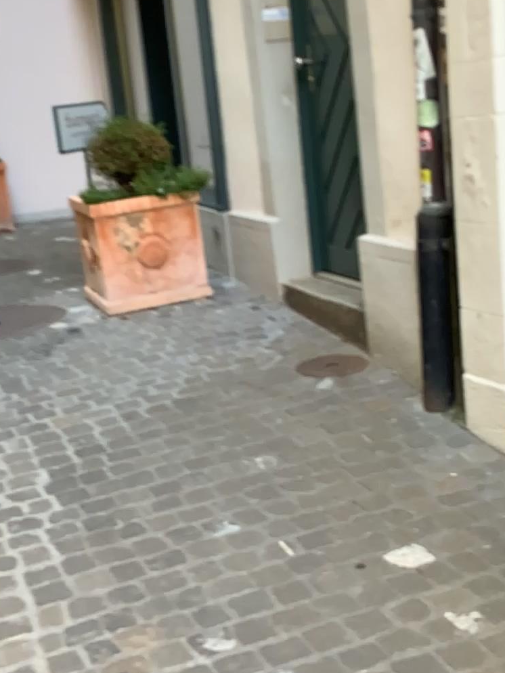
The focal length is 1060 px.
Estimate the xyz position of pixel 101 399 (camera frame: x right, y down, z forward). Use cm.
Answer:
(-57, 24, 405)

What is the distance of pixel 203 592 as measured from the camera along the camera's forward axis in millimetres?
2645

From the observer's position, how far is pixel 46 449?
3607 mm

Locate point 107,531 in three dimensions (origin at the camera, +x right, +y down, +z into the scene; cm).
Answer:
(-41, 55, 300)

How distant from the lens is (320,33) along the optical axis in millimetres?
4828

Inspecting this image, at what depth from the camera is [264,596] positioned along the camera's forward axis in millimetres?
2599

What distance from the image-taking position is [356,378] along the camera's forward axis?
398 centimetres

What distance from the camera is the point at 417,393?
12.3 feet

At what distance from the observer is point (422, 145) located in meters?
3.52

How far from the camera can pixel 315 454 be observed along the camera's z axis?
339cm

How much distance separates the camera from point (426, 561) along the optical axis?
269 cm

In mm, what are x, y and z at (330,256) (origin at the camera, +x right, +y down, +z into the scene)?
(358, -364, 4898)
